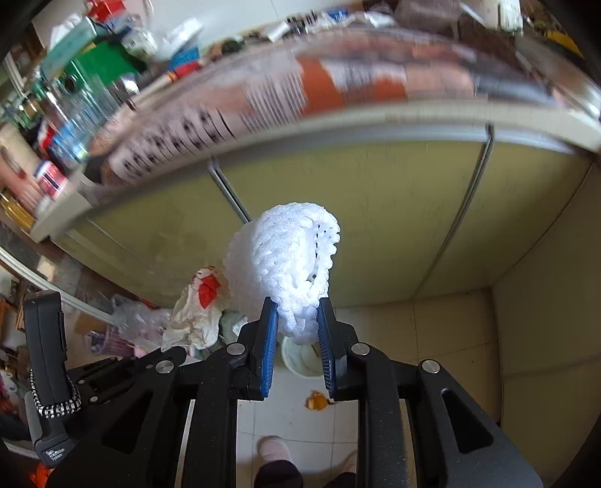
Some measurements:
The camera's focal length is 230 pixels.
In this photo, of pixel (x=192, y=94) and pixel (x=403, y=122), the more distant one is pixel (x=192, y=94).
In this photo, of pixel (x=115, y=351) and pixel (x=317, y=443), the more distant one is pixel (x=115, y=351).
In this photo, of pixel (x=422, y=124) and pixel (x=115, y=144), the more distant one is pixel (x=115, y=144).
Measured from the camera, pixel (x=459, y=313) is 659 mm away.
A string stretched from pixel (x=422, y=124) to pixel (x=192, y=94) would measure 249 mm.
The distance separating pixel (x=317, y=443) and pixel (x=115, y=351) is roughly 956 mm.
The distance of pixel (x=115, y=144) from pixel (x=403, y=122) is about 361 mm.
